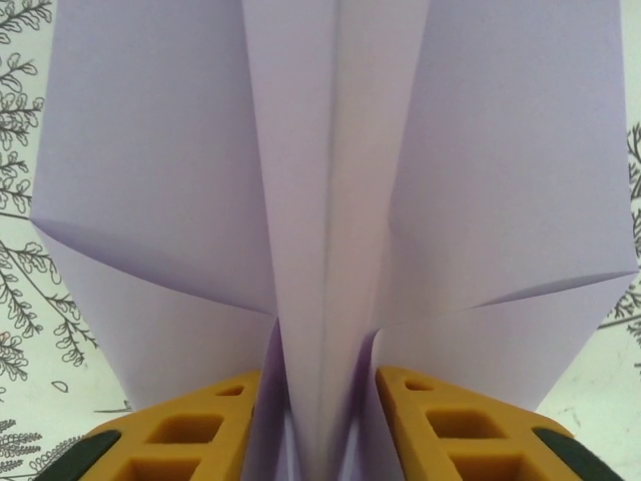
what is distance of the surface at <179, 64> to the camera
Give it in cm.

8.3 cm

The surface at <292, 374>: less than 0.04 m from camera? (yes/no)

No

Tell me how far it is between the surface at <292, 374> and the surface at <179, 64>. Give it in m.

0.070 m

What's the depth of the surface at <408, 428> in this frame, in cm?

6.4 cm

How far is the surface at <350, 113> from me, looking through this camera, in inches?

3.3 in

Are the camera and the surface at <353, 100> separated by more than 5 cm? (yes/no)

Yes

